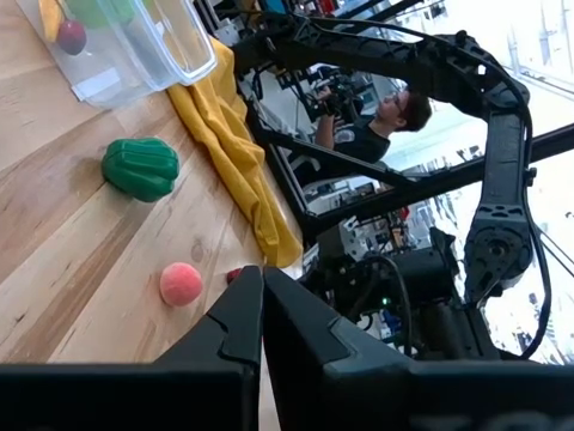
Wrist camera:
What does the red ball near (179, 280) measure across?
32 mm.
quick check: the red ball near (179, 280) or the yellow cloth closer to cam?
The red ball.
